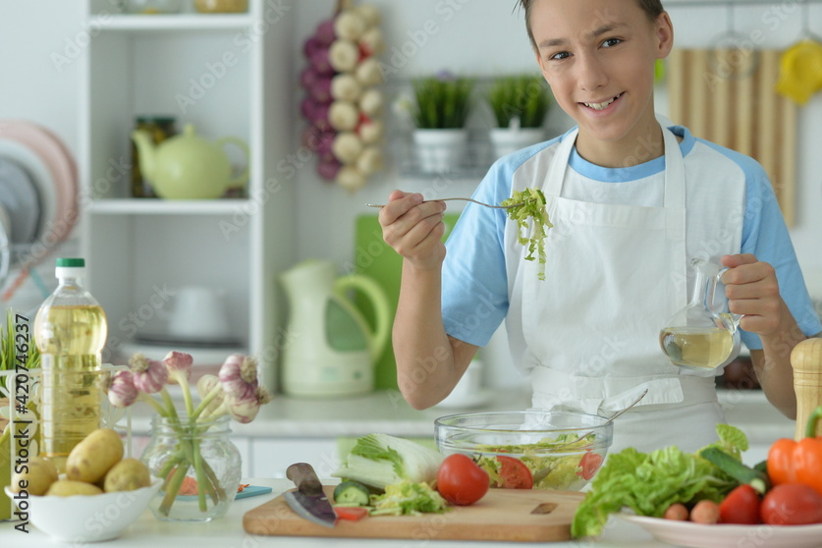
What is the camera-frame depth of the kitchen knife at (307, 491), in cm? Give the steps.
Edges: (297, 462), (329, 527)
Actual size across the view ≈ 7.8 cm
Apparent size = sqrt((329 - 297)^2 + (527 - 462)^2) = 72 px
Focal length ≈ 2210 px
Depth = focal length * actual size / apparent size = 2210 * 7.8 / 72 = 239.4 cm
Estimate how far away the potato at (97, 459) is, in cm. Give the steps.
Edges: (115, 431), (70, 479)
Actual size across the view ≈ 7.0 cm
Apparent size = sqrt((115 - 70)^2 + (479 - 431)^2) = 66 px
Depth = focal length * actual size / apparent size = 2210 * 7.0 / 66 = 234.4 cm
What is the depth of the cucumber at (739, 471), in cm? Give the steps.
Edges: (699, 452), (770, 485)
Actual size across the view ≈ 8.2 cm
Apparent size = sqrt((770 - 699)^2 + (485 - 452)^2) = 78 px
Depth = focal length * actual size / apparent size = 2210 * 8.2 / 78 = 232.3 cm
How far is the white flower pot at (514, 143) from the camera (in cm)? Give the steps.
Edges: (492, 148), (544, 129)
Actual size across the view ≈ 10.9 cm
Apparent size = sqrt((544 - 492)^2 + (148 - 129)^2) = 55 px
Depth = focal length * actual size / apparent size = 2210 * 10.9 / 55 = 438.0 cm
